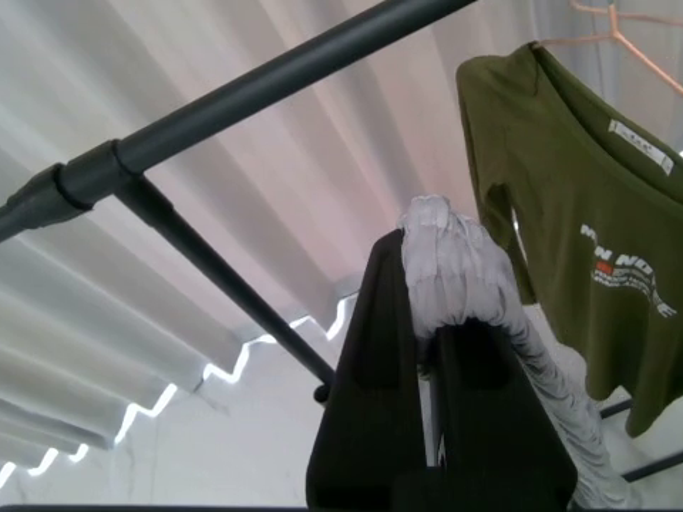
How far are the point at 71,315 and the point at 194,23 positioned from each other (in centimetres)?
85.4

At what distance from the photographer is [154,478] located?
1.518 m

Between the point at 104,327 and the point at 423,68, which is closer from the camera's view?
the point at 423,68

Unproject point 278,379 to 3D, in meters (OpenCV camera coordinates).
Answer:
(-0.208, 0.413, 1.558)

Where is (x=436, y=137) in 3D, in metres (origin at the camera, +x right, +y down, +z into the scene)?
(0.251, -0.312, 1.195)

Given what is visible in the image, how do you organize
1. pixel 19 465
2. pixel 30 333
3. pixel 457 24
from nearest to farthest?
1. pixel 457 24
2. pixel 30 333
3. pixel 19 465

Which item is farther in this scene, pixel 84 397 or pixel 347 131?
pixel 84 397

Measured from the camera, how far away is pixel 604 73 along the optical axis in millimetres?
1093

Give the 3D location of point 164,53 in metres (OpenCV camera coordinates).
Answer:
(-0.345, -0.398, 0.922)

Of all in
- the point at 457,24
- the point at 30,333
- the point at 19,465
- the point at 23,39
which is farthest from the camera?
the point at 19,465

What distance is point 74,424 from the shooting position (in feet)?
5.176

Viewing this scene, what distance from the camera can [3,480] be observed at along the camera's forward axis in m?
1.794

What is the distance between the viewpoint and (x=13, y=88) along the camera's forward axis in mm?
884

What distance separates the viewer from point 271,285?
4.628 feet

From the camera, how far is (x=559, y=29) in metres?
1.019

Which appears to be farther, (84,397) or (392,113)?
(84,397)

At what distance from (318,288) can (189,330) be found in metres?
0.425

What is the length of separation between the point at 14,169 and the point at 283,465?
1014 mm

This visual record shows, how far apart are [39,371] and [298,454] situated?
0.805m

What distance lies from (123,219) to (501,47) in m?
1.017

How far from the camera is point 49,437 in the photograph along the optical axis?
5.249ft

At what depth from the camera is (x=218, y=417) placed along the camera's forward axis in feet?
5.121

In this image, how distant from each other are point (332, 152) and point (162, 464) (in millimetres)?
1160
